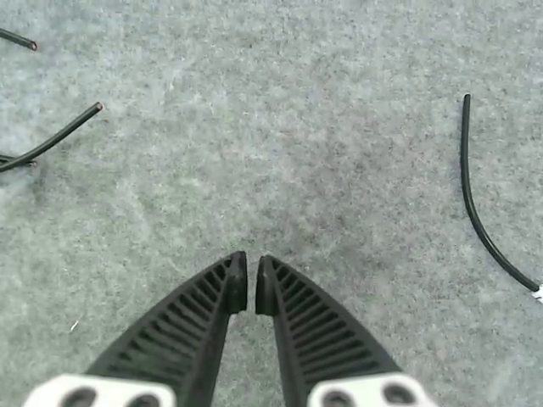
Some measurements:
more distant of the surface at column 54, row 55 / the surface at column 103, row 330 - The surface at column 54, row 55
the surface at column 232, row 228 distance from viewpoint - 19.0 cm
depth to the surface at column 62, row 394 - 7.1 cm
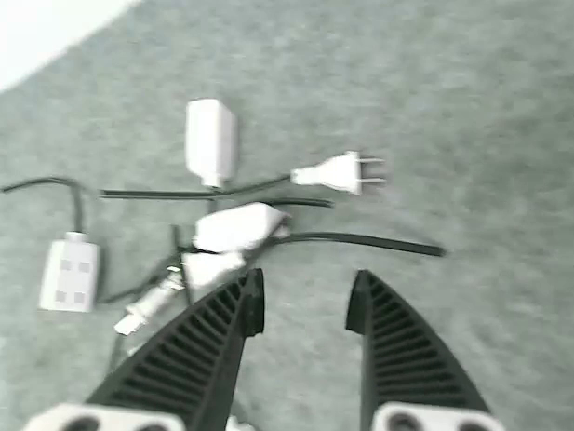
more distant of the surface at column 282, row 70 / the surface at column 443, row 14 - The surface at column 282, row 70
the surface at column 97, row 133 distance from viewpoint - 37.0 cm
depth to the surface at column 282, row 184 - 28.0 cm
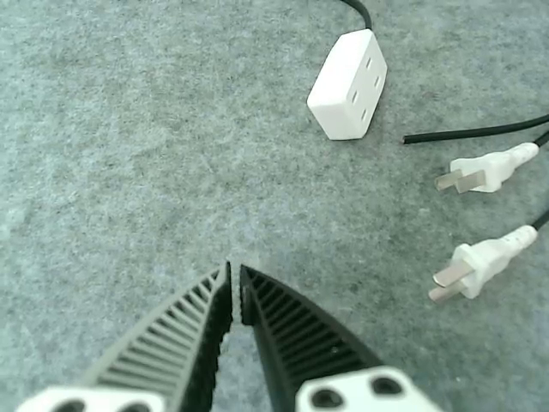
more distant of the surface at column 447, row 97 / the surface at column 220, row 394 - The surface at column 447, row 97
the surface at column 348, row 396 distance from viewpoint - 7.1 cm
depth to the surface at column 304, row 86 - 19.1 cm
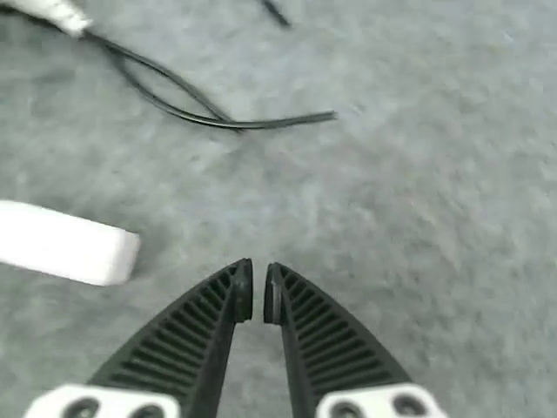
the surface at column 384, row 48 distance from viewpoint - 22.4 cm
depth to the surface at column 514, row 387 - 19.6 cm
